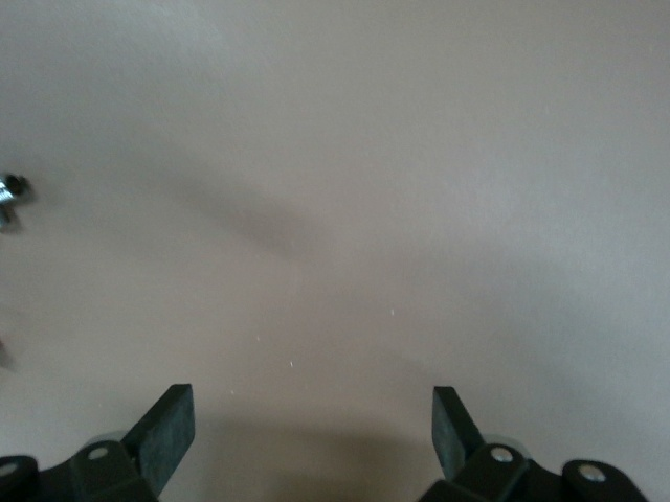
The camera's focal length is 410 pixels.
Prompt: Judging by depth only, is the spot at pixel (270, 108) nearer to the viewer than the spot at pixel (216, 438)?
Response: Yes.

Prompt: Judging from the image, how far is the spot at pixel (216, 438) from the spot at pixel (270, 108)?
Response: 28.7 centimetres.

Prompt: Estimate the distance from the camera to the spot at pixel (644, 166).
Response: 29.5 centimetres.

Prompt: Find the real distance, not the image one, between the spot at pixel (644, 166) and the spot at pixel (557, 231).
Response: 7.5 centimetres.

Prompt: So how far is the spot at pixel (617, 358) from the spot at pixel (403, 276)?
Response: 19.5 centimetres.

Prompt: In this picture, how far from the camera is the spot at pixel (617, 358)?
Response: 33.6 centimetres.

